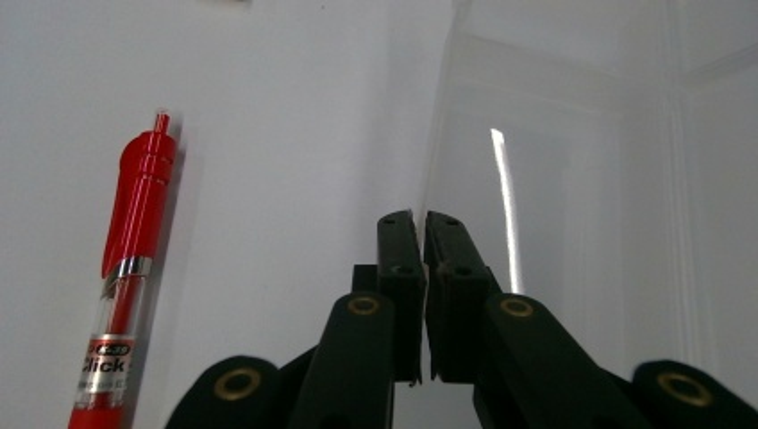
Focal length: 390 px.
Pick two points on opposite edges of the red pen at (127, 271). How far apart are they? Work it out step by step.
Actual span: about 1.3 cm
Edges: (103, 267), (147, 275)
Span in pixels = sqrt((147 - 103)^2 + (275 - 267)^2) = 45 px
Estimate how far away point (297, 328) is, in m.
0.129
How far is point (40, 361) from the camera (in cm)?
11.8
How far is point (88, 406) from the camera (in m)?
0.107
